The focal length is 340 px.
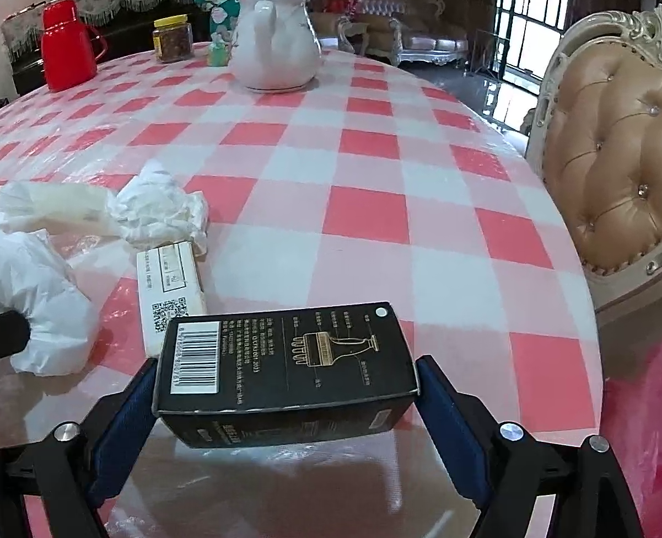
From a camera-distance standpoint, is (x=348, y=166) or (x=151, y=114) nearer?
(x=348, y=166)

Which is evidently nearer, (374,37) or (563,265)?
(563,265)

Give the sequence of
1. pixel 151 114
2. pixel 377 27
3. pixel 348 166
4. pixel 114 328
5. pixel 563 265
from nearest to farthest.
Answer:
1. pixel 114 328
2. pixel 563 265
3. pixel 348 166
4. pixel 151 114
5. pixel 377 27

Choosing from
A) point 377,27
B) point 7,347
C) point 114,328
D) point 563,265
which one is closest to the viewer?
point 7,347

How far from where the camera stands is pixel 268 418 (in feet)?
0.311

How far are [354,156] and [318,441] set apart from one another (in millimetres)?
236

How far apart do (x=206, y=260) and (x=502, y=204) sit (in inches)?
9.10

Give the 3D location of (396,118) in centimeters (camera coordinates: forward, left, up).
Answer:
(36.4, -8.0, 17.4)

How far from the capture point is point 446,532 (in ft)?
0.321

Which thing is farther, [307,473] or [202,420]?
[307,473]

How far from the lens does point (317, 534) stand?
97 millimetres

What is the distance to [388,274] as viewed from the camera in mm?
190

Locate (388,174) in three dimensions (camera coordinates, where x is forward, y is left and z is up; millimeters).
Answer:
(267, -48, 76)

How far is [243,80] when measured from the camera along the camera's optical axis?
38.9 centimetres

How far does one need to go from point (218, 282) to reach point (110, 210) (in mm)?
74

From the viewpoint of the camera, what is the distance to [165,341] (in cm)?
10.4

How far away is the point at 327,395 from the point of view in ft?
0.319

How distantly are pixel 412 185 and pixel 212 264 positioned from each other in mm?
164

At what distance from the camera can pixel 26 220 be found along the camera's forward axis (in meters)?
0.138

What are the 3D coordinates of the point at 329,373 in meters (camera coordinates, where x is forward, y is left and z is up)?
(0.103, 0.000, -0.033)

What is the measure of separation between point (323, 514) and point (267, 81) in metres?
0.438

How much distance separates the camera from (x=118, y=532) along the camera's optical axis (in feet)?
0.271

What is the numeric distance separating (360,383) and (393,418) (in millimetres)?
24
